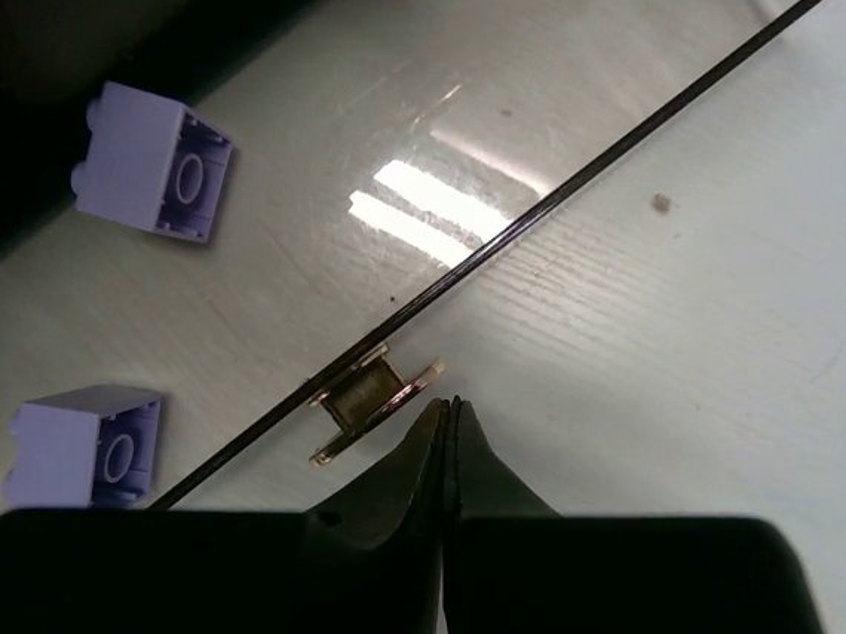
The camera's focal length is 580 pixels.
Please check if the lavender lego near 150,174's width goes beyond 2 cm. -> yes
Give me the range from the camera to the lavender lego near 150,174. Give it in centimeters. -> About 14.2 cm from the camera.
